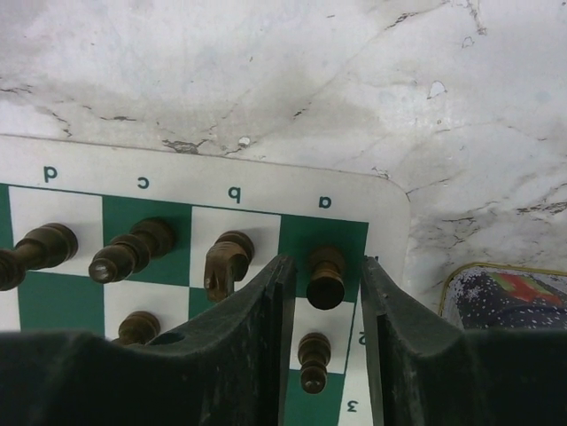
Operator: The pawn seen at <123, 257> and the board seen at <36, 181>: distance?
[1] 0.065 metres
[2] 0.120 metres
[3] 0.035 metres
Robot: 1
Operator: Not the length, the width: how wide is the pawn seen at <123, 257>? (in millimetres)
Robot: 15 millimetres.
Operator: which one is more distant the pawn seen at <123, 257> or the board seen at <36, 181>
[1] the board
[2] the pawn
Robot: 1
